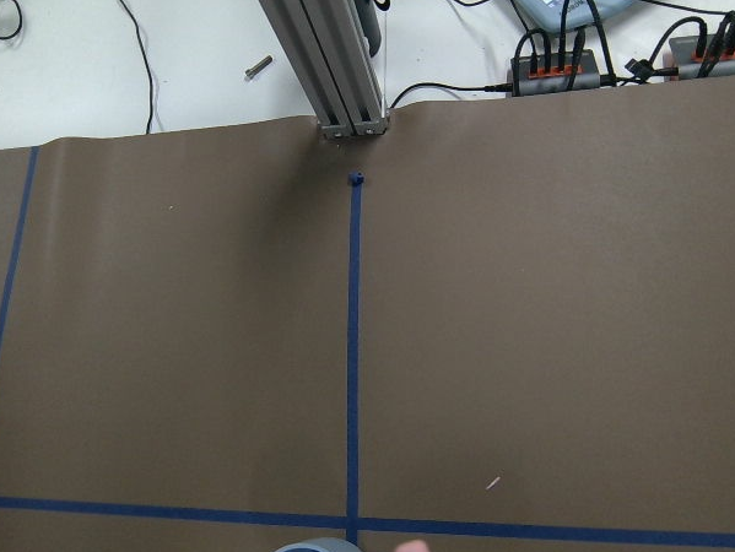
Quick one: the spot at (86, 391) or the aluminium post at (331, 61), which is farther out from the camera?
spot at (86, 391)
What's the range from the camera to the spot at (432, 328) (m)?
0.520
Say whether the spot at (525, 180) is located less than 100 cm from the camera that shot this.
Yes
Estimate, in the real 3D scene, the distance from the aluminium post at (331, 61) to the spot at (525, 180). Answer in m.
0.212
